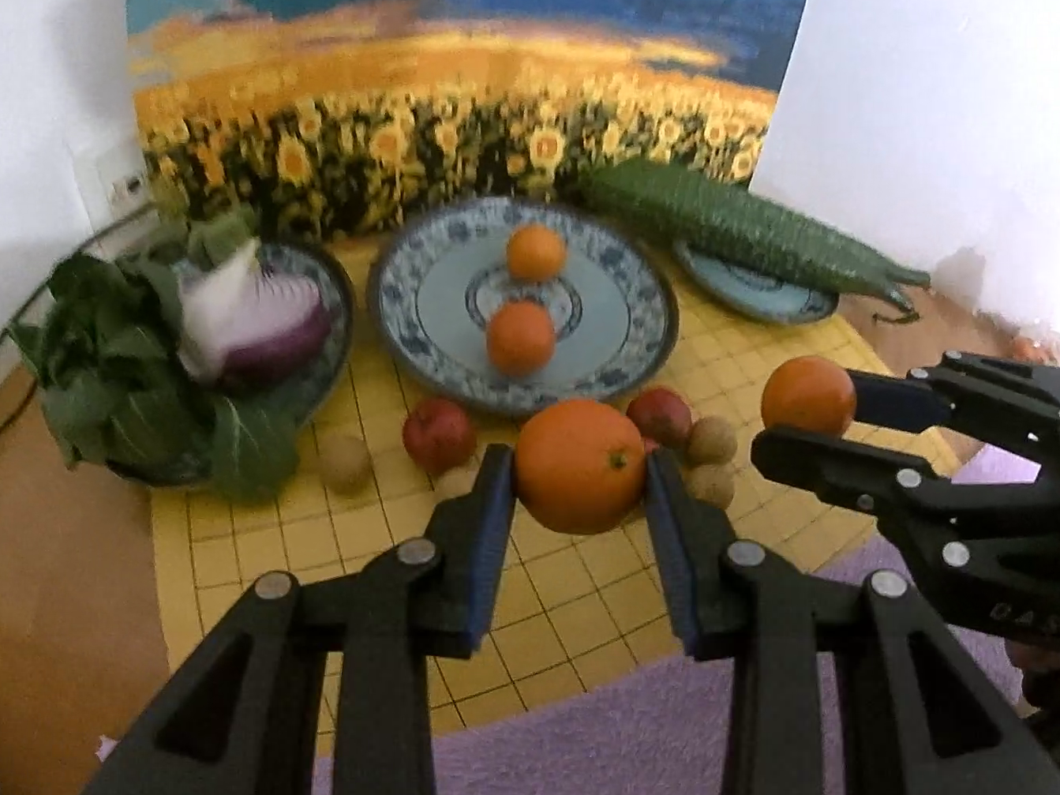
Cropping away the lower part of the picture bit by bit, which of the sunflower painting at (395, 9) or the orange at (579, 451) is the last to remain? The sunflower painting
If y counts upward from the bottom of the image, does max(y of the orange at (579, 451), y of the sunflower painting at (395, 9)) equal the y of the orange at (579, 451)? No
Which way would a fan aimed from the sunflower painting at (395, 9) at the orange at (579, 451) push the air, left or right as seen by the camera? Right
If this picture were rotated 180 degrees, would the orange at (579, 451) end up to the left or right of the sunflower painting at (395, 9)? Left
